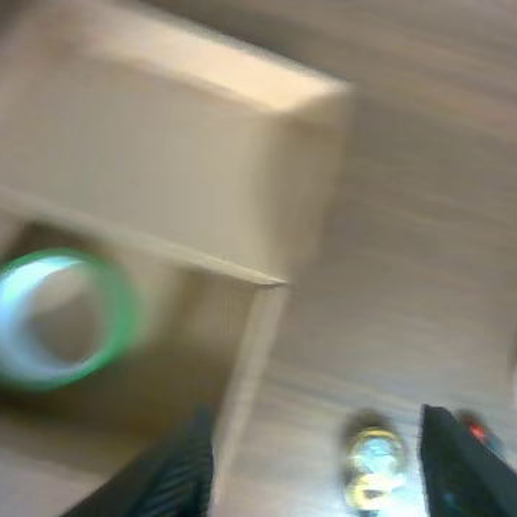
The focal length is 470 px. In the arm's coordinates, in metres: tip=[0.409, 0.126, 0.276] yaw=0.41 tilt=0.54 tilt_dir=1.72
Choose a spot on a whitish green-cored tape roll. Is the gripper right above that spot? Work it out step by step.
Whitish green-cored tape roll: pixel (22, 365)
Going straight down, the gripper lands at: (265, 333)
Offset right in the image ≈ -0.168 m
Offset up in the image ≈ -0.021 m
Image right, in the arm's axes = (cos(yaw), sin(yaw)) = (cos(0.41), sin(0.41)) = (0.917, 0.399)
Image up, in the arm's axes = (-sin(yaw), cos(yaw)) = (-0.399, 0.917)
Move = offset right × image right + offset up × image up = -0.168 × (0.917, 0.399) + (-0.021) × (-0.399, 0.917) = (-0.146, -0.086) m
New position = tip + move = (0.409, 0.126) + (-0.146, -0.086) = (0.263, 0.040) m
Length of the move = √((-0.146)² + (-0.086)²) = 0.169 m
Lined up (within 0.02 m)? 0.169 ≥ 0.02, so no
